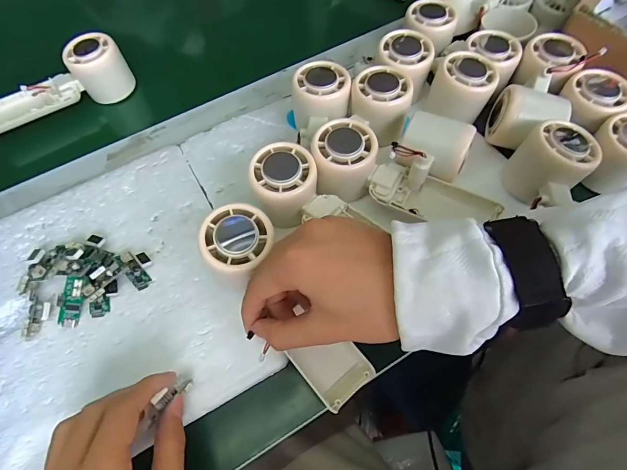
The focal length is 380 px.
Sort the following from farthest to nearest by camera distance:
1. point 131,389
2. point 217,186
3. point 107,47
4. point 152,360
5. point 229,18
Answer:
1. point 229,18
2. point 107,47
3. point 217,186
4. point 152,360
5. point 131,389

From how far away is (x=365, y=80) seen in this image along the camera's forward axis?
34.9 cm

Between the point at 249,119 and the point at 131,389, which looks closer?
the point at 131,389

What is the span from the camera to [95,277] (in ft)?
1.01

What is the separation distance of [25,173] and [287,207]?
13.43 inches

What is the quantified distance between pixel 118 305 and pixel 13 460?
119mm

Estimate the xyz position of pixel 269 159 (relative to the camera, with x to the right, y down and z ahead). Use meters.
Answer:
(-0.036, -0.062, 0.309)

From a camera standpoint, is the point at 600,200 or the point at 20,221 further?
the point at 20,221

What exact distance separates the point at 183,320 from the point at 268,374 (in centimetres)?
8.0

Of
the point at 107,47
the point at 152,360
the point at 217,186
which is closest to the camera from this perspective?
the point at 152,360

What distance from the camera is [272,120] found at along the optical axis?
0.40 metres

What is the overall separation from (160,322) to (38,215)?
0.17 m

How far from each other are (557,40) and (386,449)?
0.53m

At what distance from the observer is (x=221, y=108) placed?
42.7cm

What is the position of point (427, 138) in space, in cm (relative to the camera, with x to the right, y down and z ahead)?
(9.5, -8.1, 32.1)

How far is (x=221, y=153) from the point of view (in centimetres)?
38.3

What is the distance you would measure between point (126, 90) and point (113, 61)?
3.4cm

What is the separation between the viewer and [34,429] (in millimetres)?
272

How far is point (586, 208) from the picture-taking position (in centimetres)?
20.0

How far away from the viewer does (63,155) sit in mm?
452

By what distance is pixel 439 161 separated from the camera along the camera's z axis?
0.32 m

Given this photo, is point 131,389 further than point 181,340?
No

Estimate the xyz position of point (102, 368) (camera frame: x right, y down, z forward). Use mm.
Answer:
(-160, 101, 288)
